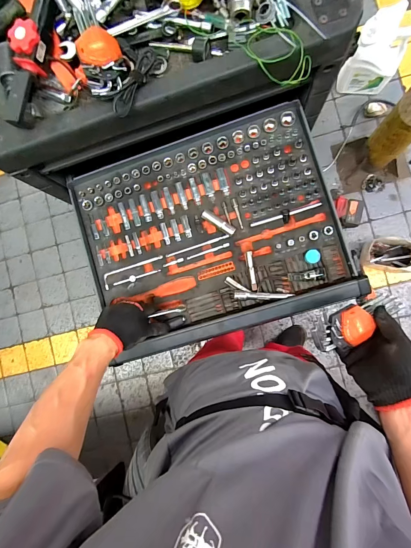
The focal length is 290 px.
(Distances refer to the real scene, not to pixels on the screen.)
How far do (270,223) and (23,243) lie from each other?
4.888 feet

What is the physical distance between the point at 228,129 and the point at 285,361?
489 mm

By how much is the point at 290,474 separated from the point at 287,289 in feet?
1.310

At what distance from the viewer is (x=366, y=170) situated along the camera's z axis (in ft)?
4.437

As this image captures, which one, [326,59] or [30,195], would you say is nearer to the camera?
[326,59]

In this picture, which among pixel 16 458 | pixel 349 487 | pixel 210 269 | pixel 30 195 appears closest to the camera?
pixel 349 487

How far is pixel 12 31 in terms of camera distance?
0.451 m

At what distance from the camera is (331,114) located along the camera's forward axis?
1.417 metres

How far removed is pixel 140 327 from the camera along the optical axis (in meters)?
0.552

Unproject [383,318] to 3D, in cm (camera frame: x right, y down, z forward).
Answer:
(27.6, 6.9, 44.7)

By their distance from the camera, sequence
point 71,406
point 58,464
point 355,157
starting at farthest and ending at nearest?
point 355,157, point 71,406, point 58,464

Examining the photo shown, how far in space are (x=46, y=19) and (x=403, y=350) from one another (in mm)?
763

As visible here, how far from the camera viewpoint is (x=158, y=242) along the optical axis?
654mm

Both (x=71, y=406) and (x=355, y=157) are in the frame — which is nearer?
(x=71, y=406)

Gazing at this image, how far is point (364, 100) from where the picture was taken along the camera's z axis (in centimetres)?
135.6

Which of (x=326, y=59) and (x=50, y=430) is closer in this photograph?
(x=50, y=430)

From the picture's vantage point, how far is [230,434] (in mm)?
337

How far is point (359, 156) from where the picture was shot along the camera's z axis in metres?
1.360

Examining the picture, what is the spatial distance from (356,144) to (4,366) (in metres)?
2.149

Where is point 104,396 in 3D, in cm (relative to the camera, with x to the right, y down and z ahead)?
(-52.0, 63.0, 148.7)

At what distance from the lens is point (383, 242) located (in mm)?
1266

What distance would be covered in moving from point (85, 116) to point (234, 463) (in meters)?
0.552

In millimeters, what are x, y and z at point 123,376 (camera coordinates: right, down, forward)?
(-418, 524, 1480)
